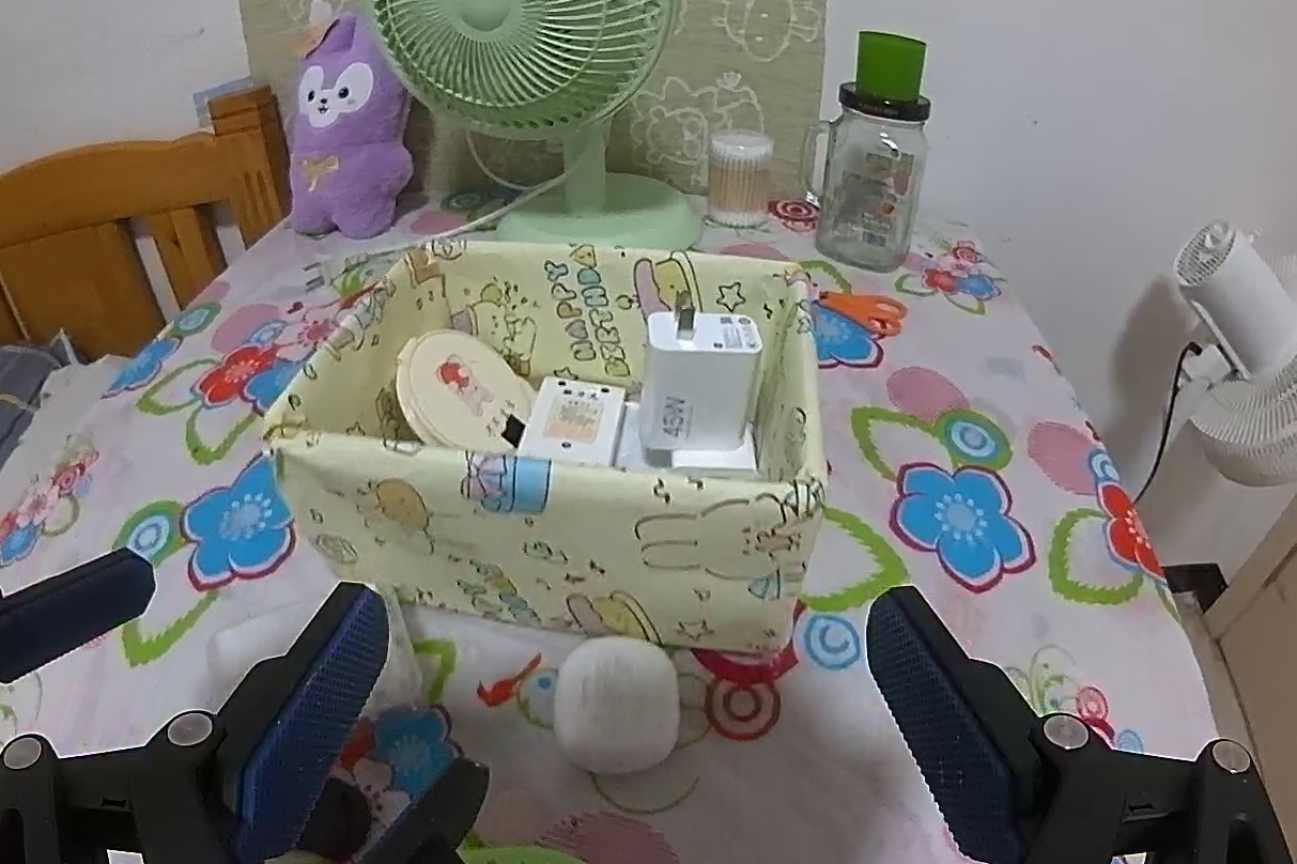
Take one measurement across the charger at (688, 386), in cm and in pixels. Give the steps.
Physical span ≈ 4.7 cm
Endpoints: (643, 384), (755, 391)
Apparent span = √((755 - 643)² + (391 - 384)²) = 112 px
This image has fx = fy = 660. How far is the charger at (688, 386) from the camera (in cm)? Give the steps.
Distance = focal length · physical span / apparent span = 660 · 4.7 / 112 = 27.7 cm
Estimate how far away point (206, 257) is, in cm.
68.4
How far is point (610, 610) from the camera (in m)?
0.234
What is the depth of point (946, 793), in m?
0.074
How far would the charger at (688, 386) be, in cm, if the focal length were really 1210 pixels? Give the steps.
Distance = focal length · physical span / apparent span = 1210 · 4.7 / 112 = 50.8 cm
